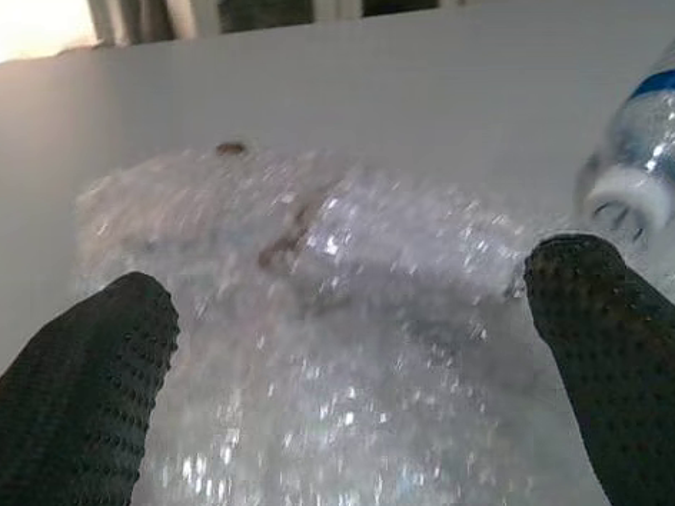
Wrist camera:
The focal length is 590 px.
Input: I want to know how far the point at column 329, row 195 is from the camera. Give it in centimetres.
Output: I'd say 14.4 centimetres.
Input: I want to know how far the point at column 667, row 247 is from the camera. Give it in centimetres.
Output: I'd say 24.6 centimetres.
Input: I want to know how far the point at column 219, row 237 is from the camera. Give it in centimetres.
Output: I'd say 15.3 centimetres.
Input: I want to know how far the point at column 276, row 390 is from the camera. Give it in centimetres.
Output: I'd say 12.9 centimetres.
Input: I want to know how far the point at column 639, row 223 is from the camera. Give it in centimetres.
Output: I'd say 23.5 centimetres.
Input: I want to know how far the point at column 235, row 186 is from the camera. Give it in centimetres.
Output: I'd say 16.1 centimetres.
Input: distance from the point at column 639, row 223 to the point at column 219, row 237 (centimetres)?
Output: Just about 17.2 centimetres.
